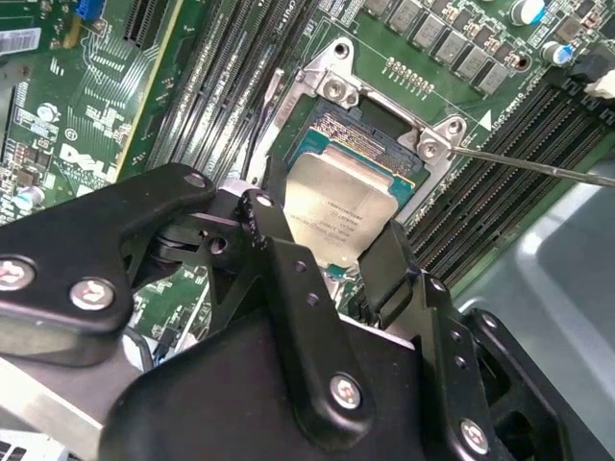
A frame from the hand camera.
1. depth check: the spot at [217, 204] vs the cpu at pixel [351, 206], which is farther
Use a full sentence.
Of the spot at [217, 204] and the cpu at pixel [351, 206], the one farther from the camera is the cpu at pixel [351, 206].
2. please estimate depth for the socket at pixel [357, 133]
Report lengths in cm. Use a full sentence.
The range from the camera to the socket at pixel [357, 133] is 15.7 centimeters.
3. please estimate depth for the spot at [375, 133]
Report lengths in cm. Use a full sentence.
The camera is separated from the spot at [375, 133] by 15.7 centimeters.
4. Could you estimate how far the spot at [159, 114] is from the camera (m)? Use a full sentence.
The distance between the lens and the spot at [159, 114] is 0.146 meters.
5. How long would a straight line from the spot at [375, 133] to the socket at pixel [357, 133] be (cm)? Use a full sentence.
The distance of the spot at [375, 133] from the socket at pixel [357, 133] is about 0.7 centimeters.
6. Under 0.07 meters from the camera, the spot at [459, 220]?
no
